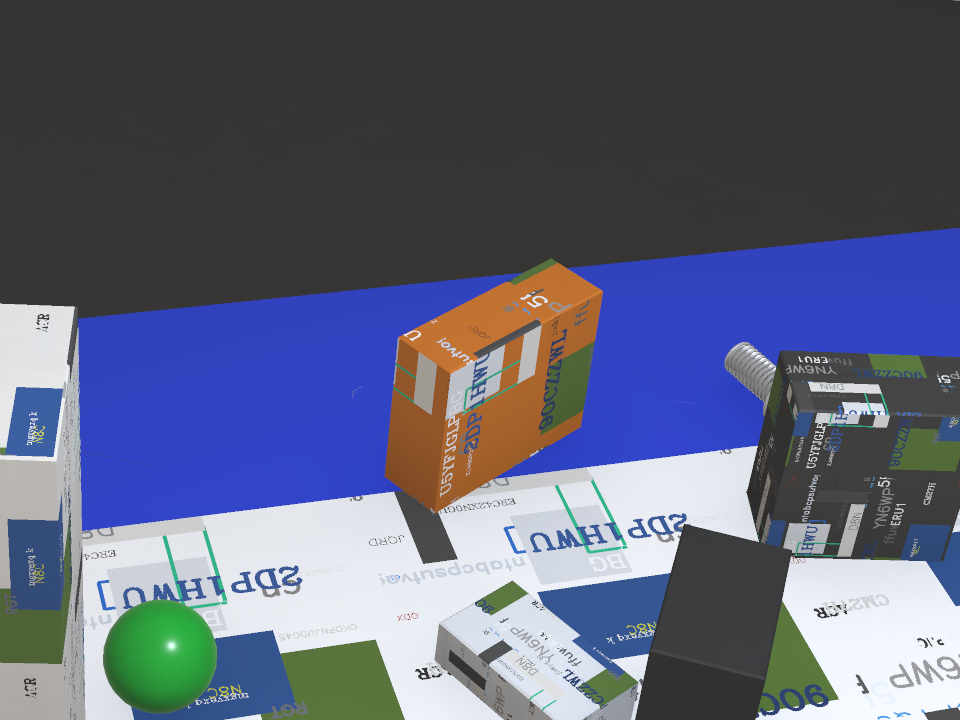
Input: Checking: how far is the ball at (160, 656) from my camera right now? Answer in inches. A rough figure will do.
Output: 29 inches.
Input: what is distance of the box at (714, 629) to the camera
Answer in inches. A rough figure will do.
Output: 28 inches.
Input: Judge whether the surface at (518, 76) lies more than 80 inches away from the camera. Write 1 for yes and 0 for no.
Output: 1
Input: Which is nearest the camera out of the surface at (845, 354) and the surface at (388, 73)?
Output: The surface at (845, 354).
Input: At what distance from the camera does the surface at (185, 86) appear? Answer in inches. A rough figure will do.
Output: 107 inches.
